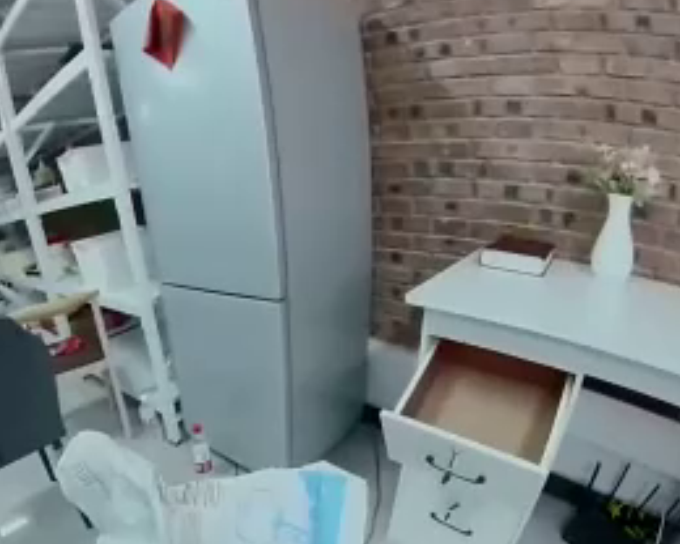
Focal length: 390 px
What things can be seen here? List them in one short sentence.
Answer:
There is a fridge, a white desk with drawers, a book, a vase of flowers, a bottle, white shelves and a brick wall.
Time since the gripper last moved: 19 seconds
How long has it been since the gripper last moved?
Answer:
19 seconds
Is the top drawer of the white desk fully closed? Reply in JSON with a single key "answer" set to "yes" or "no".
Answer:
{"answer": "no"}
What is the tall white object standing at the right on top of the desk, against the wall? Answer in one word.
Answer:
Vase
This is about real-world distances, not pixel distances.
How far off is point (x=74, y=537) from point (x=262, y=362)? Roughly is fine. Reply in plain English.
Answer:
The vector from point (x=262, y=362) to point (x=74, y=537) has a length of 893 millimeters.
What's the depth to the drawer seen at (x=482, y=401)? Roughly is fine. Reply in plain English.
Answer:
Along the camera's viewing axis, the drawer seen at (x=482, y=401) is 962 millimeters out.
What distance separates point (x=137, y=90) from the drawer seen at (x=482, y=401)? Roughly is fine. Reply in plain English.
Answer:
The distance from point (x=137, y=90) to the drawer seen at (x=482, y=401) is 1295 millimeters.
